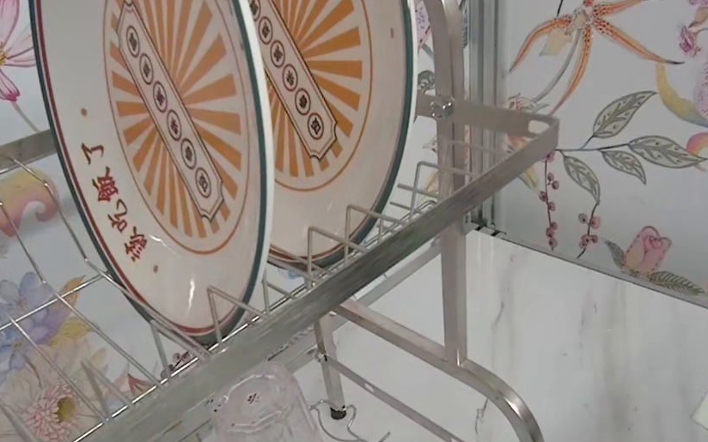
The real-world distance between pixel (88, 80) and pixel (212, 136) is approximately 111 mm.
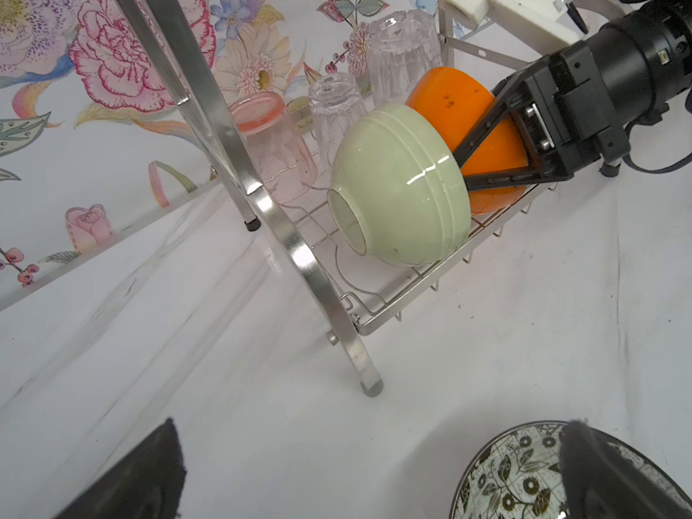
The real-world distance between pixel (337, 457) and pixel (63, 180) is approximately 428 mm.
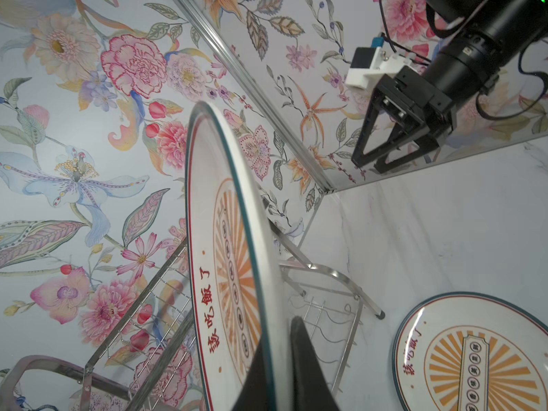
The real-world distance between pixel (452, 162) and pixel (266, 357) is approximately 686 mm.
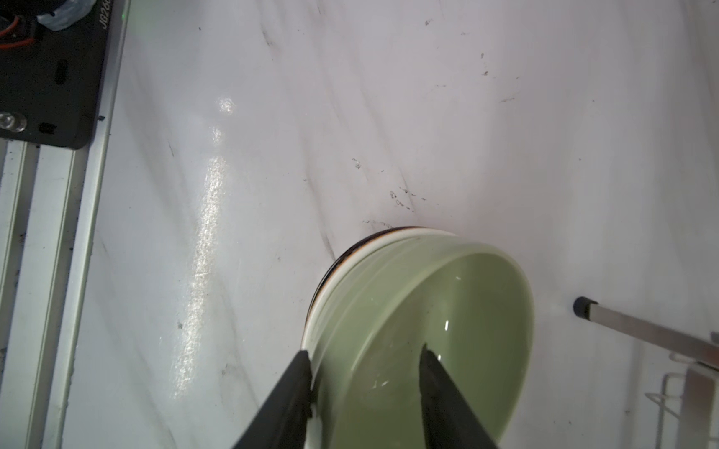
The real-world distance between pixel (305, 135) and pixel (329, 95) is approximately 33 mm.
